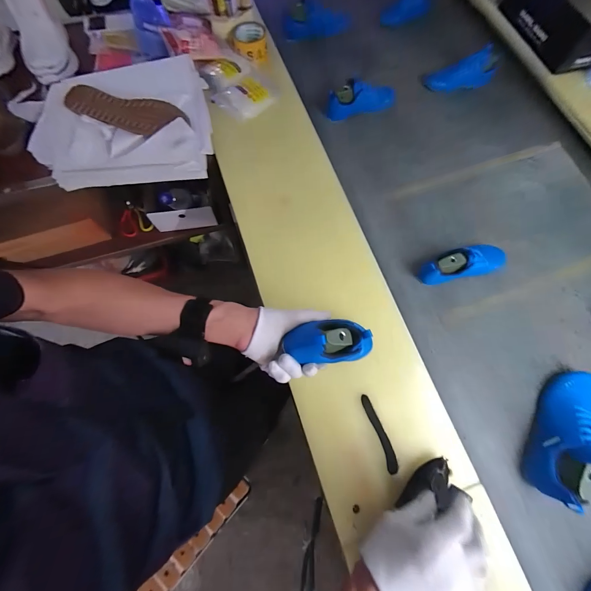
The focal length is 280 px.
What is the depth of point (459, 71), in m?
0.792
